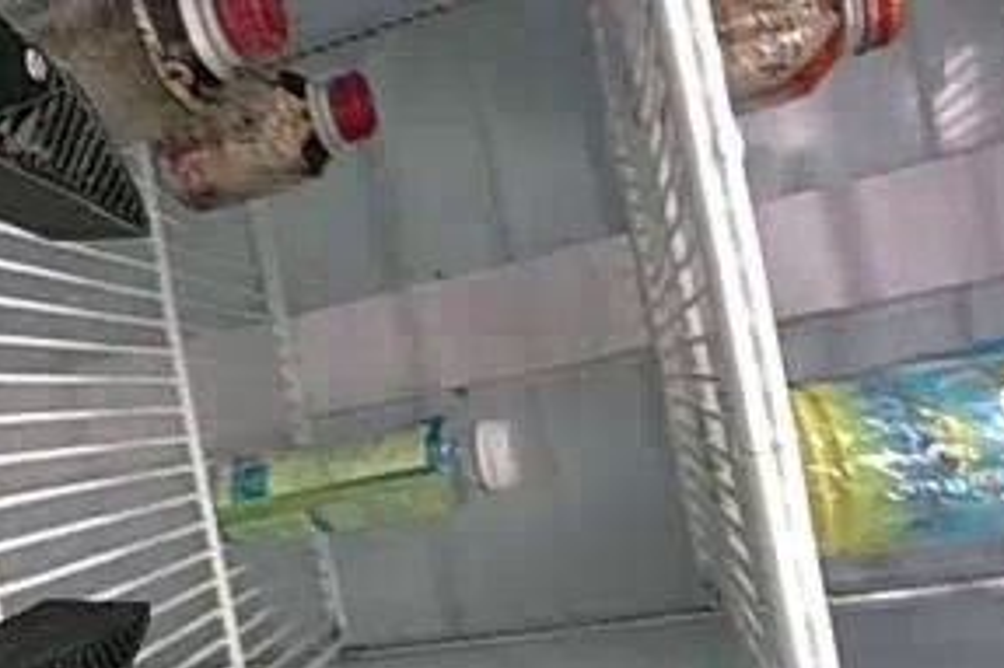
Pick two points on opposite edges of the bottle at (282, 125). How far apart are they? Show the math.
Physical span ≈ 13.6 cm
Endpoints: (158, 167), (374, 95)
Span in pixels = √((374 − 158)² + (167 − 95)²) = 228 px
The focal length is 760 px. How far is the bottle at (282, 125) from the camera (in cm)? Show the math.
Depth = focal length × physical span ÷ span in pixels = 760 × 13.6 ÷ 228 = 45.3 cm
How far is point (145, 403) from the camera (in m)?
0.612
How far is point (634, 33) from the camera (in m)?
0.372
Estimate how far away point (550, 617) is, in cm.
57.1
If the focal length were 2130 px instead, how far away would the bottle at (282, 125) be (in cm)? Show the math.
Depth = focal length × physical span ÷ span in pixels = 2130 × 13.6 ÷ 228 = 127.1 cm
